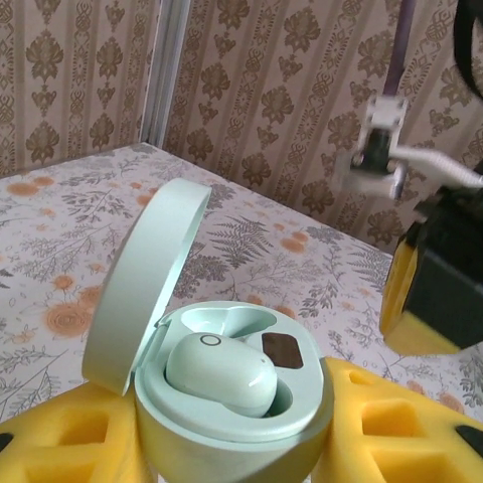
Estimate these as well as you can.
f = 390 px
The earbud is the target; the vertical direction the lid needs to travel in the image is down.
Vertical direction in the photo, the charging case at (195,442) to the lid: up.
